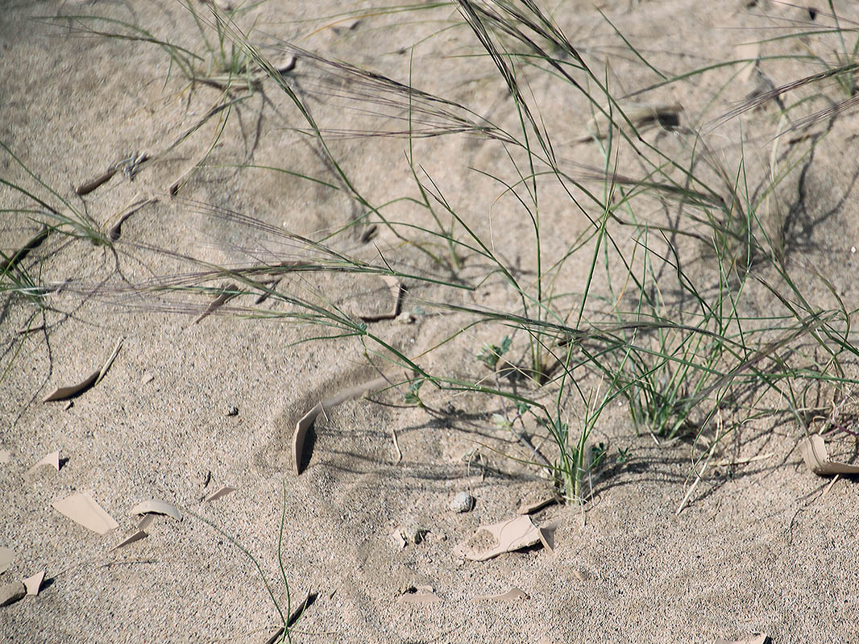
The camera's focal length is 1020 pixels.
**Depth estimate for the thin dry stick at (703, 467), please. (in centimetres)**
59.2

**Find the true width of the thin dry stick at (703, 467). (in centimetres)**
0.3

